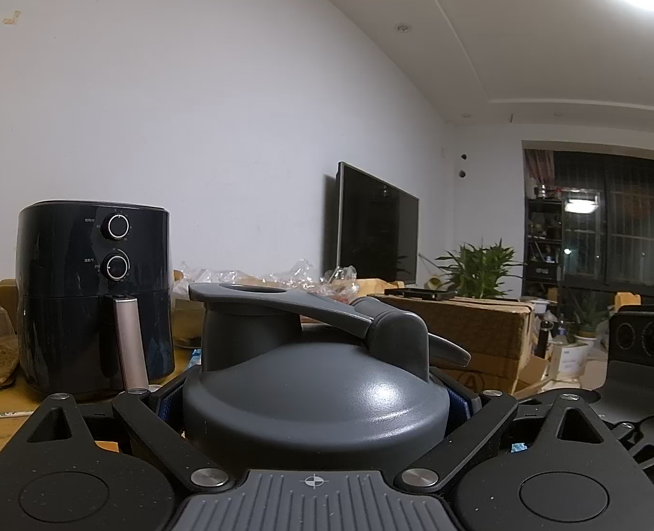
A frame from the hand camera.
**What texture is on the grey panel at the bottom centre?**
Ridged

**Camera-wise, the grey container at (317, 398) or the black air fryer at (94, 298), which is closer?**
grey container

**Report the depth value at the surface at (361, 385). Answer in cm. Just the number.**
8.6

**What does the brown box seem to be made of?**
It seems to be made of cardboard.

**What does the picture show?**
A gripper is around a dark grey lidded object in a room with a black air fryer, a wall-mounted TV, a cardboard box and a green plant.

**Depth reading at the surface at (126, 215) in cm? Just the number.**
44.0

